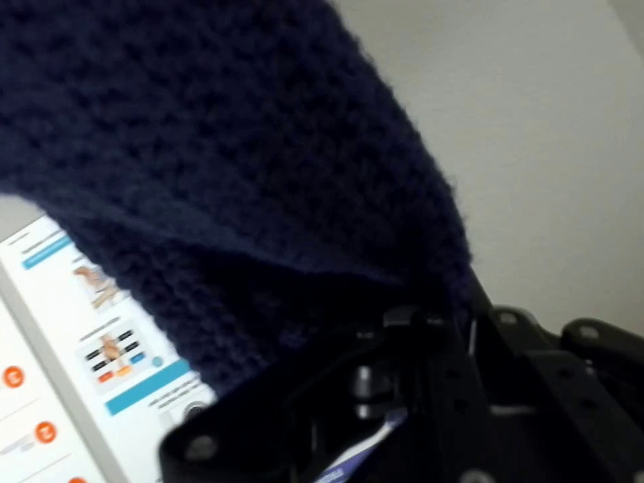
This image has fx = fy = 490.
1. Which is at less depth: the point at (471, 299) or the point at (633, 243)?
the point at (471, 299)
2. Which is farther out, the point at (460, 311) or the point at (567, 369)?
the point at (460, 311)
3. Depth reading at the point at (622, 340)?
about 114 millimetres
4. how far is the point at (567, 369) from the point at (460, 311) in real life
about 42 millimetres
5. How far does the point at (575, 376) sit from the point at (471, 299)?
about 45 millimetres
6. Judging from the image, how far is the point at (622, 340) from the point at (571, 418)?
about 43 millimetres
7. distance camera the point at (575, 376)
about 94 millimetres
